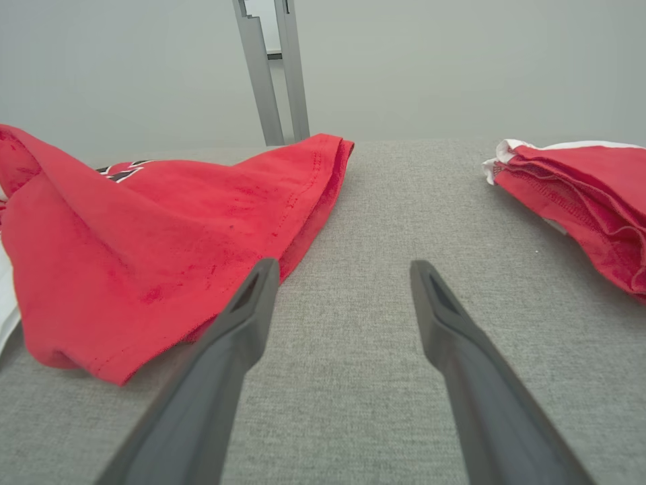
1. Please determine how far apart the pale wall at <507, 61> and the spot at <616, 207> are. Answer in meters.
0.527 meters
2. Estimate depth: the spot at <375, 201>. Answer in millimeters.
254 millimeters
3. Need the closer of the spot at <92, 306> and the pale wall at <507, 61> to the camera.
The spot at <92, 306>
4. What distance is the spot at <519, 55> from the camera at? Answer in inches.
21.5 inches
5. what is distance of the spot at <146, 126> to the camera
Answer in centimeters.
68.5 centimeters
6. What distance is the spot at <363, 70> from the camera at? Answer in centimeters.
58.2 centimeters
